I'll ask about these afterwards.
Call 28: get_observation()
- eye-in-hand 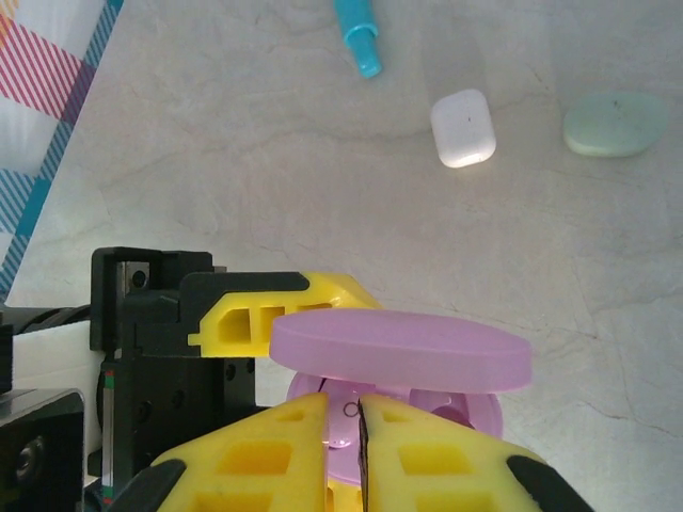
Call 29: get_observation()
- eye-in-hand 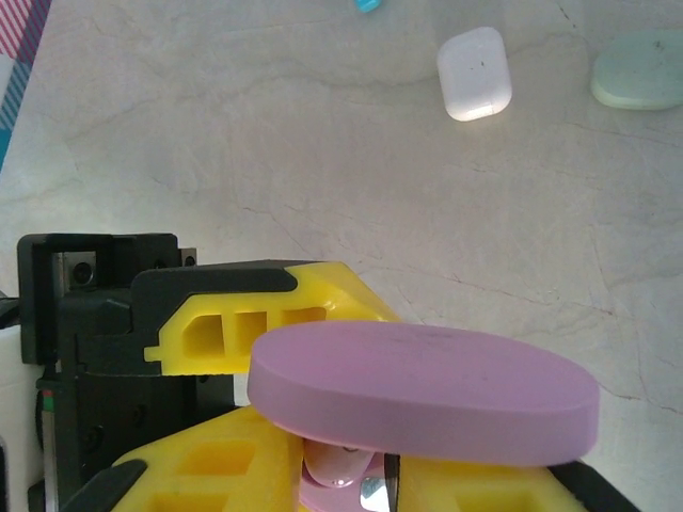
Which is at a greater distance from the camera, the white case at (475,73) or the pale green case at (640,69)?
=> The white case
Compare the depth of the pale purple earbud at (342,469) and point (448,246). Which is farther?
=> Point (448,246)
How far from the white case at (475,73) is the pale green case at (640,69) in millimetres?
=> 93 mm
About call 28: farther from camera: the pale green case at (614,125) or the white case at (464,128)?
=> The white case
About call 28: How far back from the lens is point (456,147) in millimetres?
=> 324 mm
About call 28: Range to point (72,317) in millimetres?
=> 166 mm
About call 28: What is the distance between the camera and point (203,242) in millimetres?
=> 437 mm
